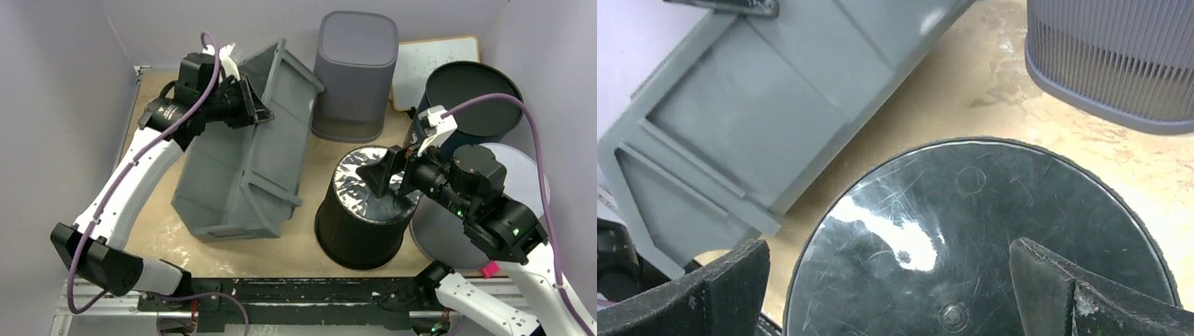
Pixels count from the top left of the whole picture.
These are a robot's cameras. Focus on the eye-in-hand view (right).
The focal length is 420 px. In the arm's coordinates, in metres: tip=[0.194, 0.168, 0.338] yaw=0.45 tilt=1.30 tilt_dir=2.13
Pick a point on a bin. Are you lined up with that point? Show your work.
Bin: at (791, 81)
Going straight down, the gripper lands at: (933, 278)
Error right in the image ~ -0.141 m
Error up in the image ~ 0.200 m
Image right, in the arm's axes = (cos(yaw), sin(yaw)) = (cos(0.45), sin(0.45)) = (0.900, 0.435)
Image up, in the arm's axes = (-sin(yaw), cos(yaw)) = (-0.435, 0.900)
Move = error right * image right + error up * image up = -0.141 * (0.900, 0.435) + 0.200 * (-0.435, 0.900) = (-0.214, 0.119) m
New position = tip + move = (0.194, 0.168) + (-0.214, 0.119) = (-0.020, 0.287) m
Length of the move = sqrt((-0.214)**2 + 0.119**2) = 0.245 m
Lined up (within 0.02 m)? 0.245 >= 0.02, so no
